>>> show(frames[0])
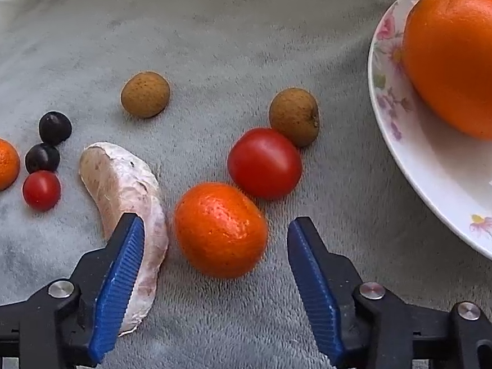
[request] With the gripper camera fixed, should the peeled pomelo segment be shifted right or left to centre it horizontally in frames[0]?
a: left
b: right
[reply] b
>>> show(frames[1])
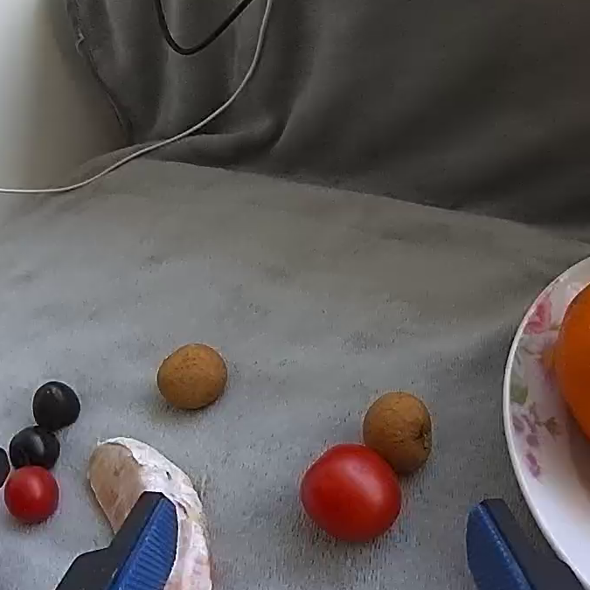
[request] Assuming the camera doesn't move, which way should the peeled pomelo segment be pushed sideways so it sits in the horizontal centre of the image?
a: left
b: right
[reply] b
